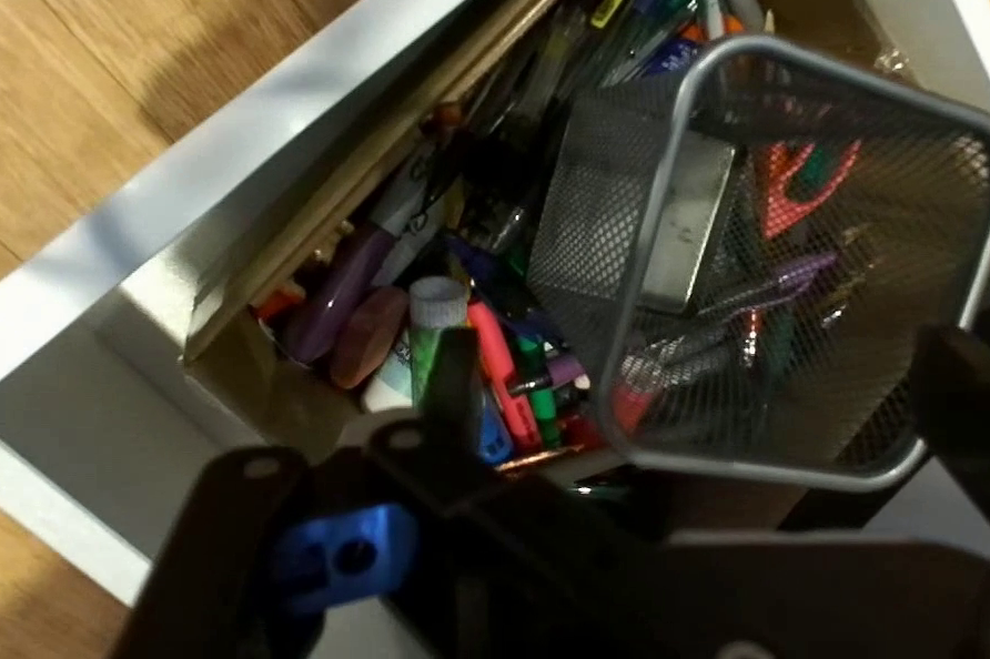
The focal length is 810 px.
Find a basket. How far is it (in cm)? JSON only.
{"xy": [777, 205], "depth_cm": 32.9}
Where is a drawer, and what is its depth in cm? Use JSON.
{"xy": [91, 379], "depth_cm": 27.3}
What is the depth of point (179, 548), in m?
0.093
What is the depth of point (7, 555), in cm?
63.2
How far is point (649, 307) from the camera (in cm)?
30.4
